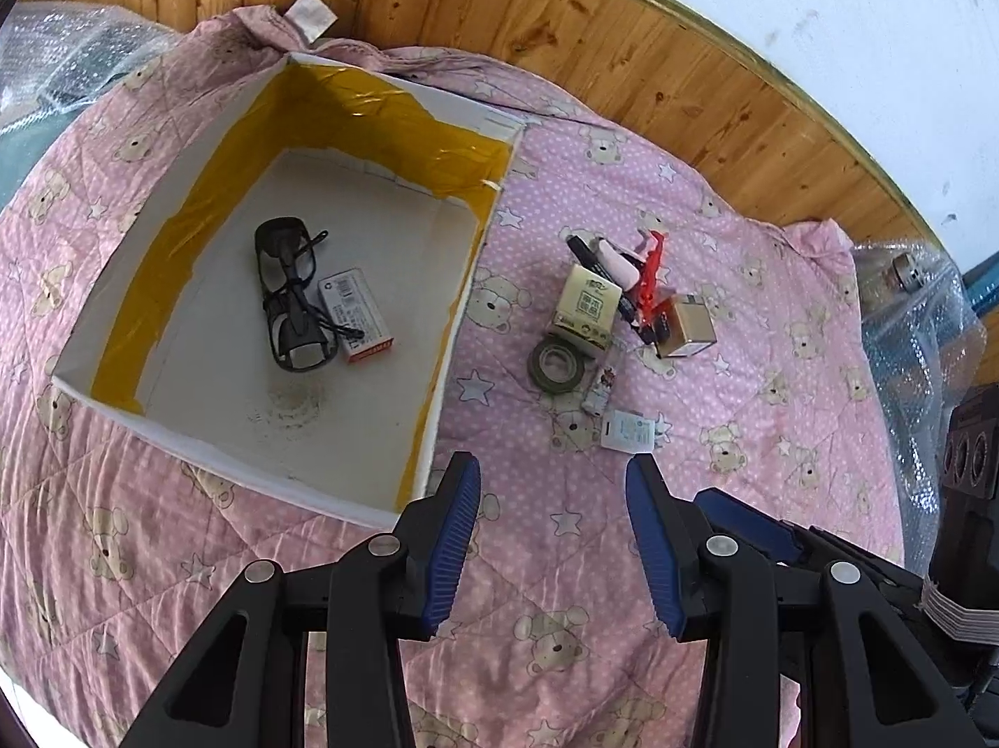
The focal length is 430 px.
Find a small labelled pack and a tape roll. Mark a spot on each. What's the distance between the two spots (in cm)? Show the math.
Small labelled pack: at (347, 297), depth ≈ 29.8 cm
Tape roll: at (553, 362), depth ≈ 36.8 cm
Offset across the image ≈ 16.4 cm
Depth offset = 36.8 - 29.8 = 7.0 cm
Straight-line distance = sqrt(offset across the image^2 + depth offset^2) = sqrt(16.4^2 + 7.0^2) = 17.8 cm
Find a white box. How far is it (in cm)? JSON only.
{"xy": [390, 164], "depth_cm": 35.4}
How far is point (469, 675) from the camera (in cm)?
23.4
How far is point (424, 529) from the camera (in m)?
0.09
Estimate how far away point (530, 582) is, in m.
0.28
